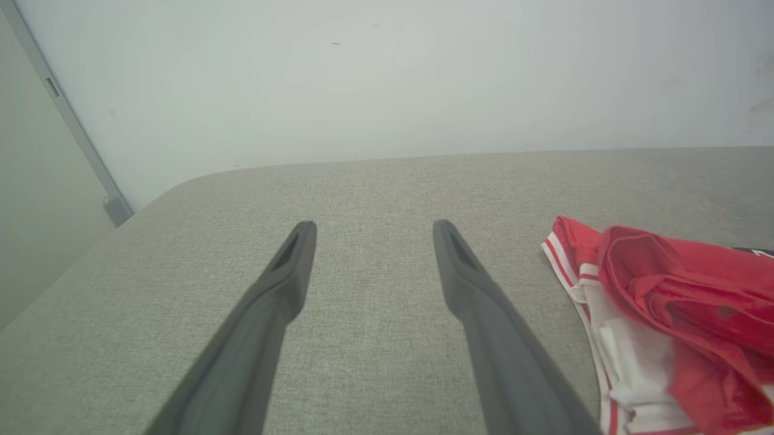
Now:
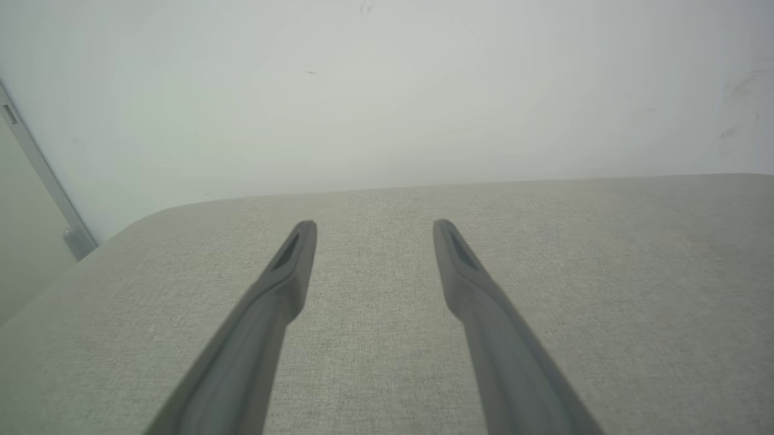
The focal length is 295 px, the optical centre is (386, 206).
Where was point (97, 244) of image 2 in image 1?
[132, 212]
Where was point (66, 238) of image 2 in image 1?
[105, 206]
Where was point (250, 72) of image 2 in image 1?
[278, 42]
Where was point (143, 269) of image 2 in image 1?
[190, 221]
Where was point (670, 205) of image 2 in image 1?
[693, 170]
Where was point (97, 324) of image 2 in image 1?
[155, 265]
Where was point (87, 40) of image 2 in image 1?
[122, 12]
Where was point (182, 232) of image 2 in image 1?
[221, 192]
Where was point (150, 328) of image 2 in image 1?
[204, 268]
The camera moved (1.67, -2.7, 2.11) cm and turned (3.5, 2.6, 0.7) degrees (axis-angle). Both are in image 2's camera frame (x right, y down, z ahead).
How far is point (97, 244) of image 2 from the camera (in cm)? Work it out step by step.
In image 1: (132, 212)
Lens distortion: too large to triangulate
Depth ≈ 72.1 cm
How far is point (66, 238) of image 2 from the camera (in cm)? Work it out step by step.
In image 1: (105, 206)
Lens distortion: too large to triangulate
Depth ≈ 65.1 cm
